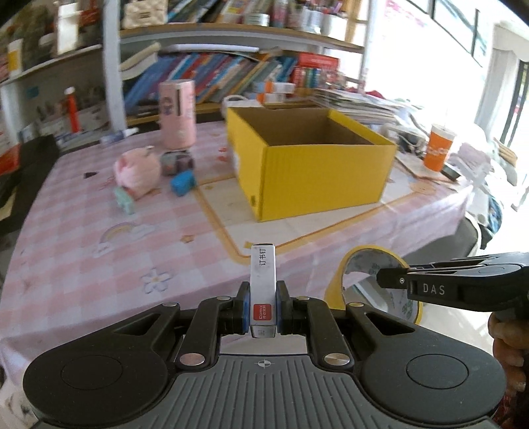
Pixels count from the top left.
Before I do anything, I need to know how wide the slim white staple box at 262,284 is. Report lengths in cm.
around 1.3 cm
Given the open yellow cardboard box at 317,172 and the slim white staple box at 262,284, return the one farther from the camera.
the open yellow cardboard box
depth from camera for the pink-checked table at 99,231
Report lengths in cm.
around 31.8 cm
